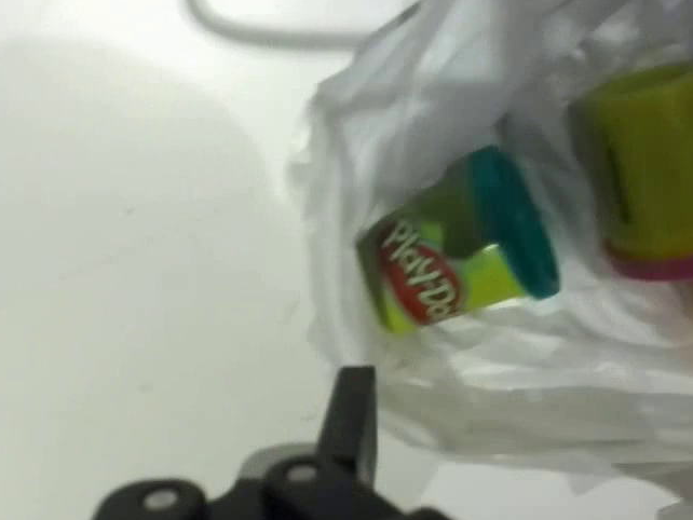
I need the width of the teal-lidded can. In cm, please.
4.0
In three-dimensional space, how far apart are the teal-lidded can at (x=449, y=255) and the purple lid at (x=691, y=263)? In cm, please.
6.9
I'm curious how long the teal-lidded can is. In cm, please.
5.7
